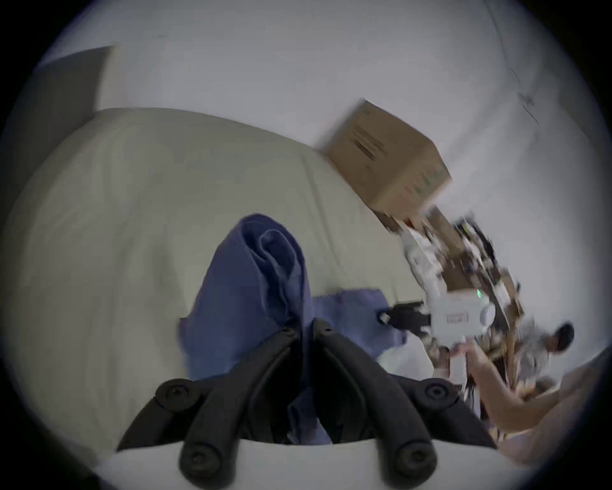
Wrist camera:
<question>Is it point [160, 279] or point [378, 92] that's closer to the camera?</question>
<answer>Pretty sure it's point [160, 279].</answer>
<question>i need the depth for point [288, 94]</question>
<answer>It's roughly 78.6 cm from the lens.</answer>
<question>Judging from the image, how far is point [288, 94] from point [160, 279]?</question>
<answer>Straight line: 107.3 cm.</answer>
<question>Which is farther out, point [361, 119] or point [265, 177]?</question>
<answer>Point [361, 119] is further away.</answer>
<question>Report the depth value at point [378, 294].</question>
<answer>46.5 cm.</answer>
<question>Length of the straight line joining point [378, 294] and point [378, 92]?</question>
<answer>Somewhere around 130.3 cm.</answer>
<question>Camera-to-point [222, 200] range?</question>
<answer>Depth: 41.5 cm.</answer>
